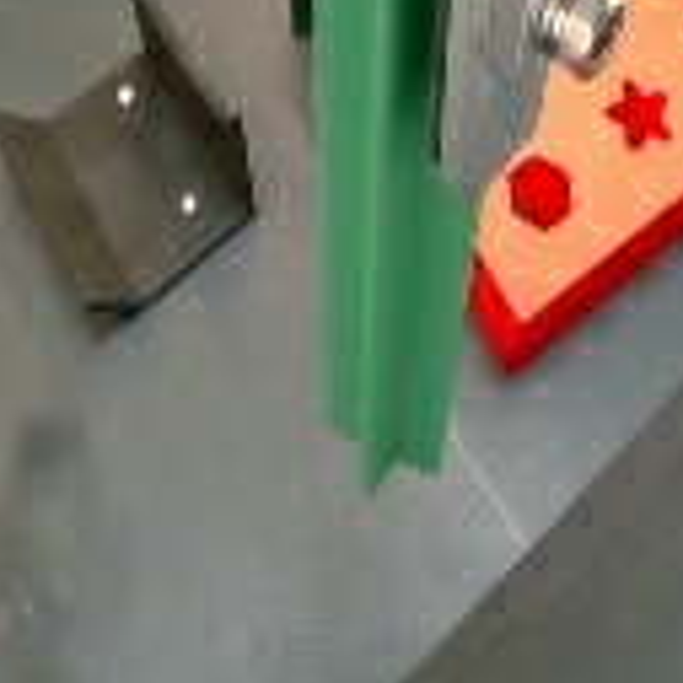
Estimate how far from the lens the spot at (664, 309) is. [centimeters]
46.7 centimeters
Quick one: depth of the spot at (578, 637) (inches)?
14.3 inches
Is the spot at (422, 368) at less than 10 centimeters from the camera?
No
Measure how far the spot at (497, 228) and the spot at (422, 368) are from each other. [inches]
9.3 inches
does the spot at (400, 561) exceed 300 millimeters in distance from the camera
Yes
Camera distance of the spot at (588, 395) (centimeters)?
45.2 centimeters
